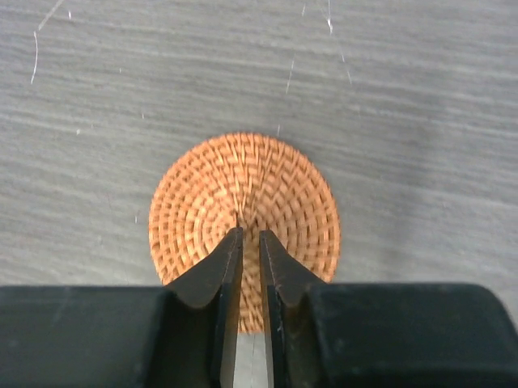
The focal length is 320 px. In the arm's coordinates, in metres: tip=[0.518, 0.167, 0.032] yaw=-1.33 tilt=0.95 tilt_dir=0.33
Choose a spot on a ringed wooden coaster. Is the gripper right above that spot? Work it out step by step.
Ringed wooden coaster: pixel (248, 181)
Spot straight below the gripper: (250, 235)
Error right in the picture ~ -0.001 m
Error up in the picture ~ 0.026 m
Picture right, in the arm's axes = (cos(yaw), sin(yaw)) = (cos(-1.33), sin(-1.33)) = (0.238, -0.971)
Picture up, in the arm's axes = (-sin(yaw), cos(yaw)) = (0.971, 0.238)
Move = error right * picture right + error up * picture up = -0.001 * (0.238, -0.971) + 0.026 * (0.971, 0.238) = (0.025, 0.007) m
Goal = tip + move = (0.518, 0.167) + (0.025, 0.007) = (0.543, 0.174) m
Length of the move = sqrt(0.025**2 + 0.007**2) = 0.026 m
Lined up (within 0.02 m)? 0.026 >= 0.02, so no
